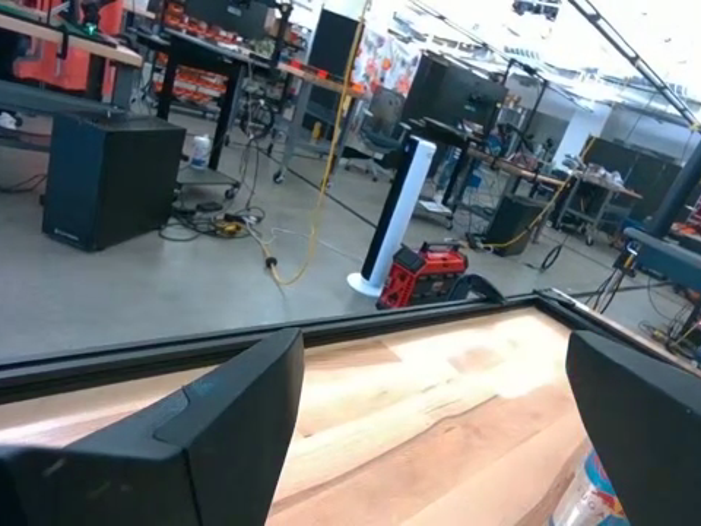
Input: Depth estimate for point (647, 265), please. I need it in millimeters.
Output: 1057 mm
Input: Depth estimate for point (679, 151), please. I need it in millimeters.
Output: 4347 mm
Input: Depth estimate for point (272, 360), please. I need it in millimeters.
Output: 88 mm
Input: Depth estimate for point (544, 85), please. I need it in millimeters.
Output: 4739 mm
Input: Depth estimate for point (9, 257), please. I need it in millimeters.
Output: 1944 mm
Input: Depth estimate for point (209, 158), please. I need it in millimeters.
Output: 3409 mm
